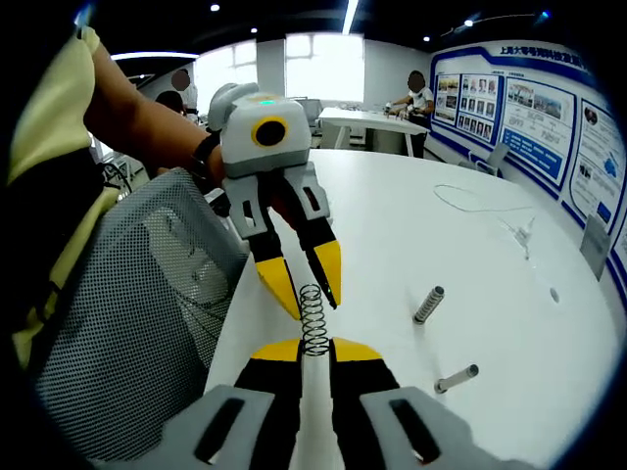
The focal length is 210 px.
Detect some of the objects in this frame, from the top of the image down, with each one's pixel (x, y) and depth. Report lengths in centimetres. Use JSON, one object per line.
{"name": "gray mesh chair", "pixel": [313, 108], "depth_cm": 279.7}
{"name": "blue white wall poster", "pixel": [446, 117], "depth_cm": 279.9}
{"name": "white table", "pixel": [343, 118], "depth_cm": 181.7}
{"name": "metal bolt", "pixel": [442, 386], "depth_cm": 13.6}

